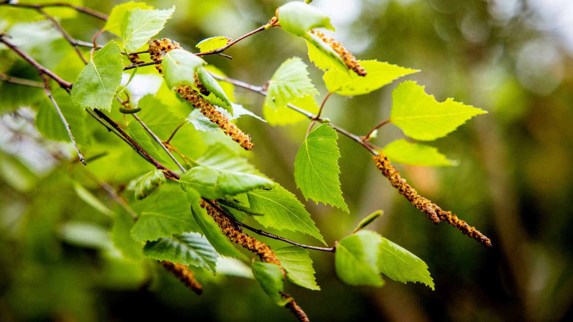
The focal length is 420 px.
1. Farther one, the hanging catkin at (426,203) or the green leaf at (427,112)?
green leaf
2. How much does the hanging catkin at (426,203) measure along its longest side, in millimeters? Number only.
53
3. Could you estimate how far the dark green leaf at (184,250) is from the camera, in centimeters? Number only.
16.3
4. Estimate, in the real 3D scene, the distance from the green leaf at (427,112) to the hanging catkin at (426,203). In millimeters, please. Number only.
45
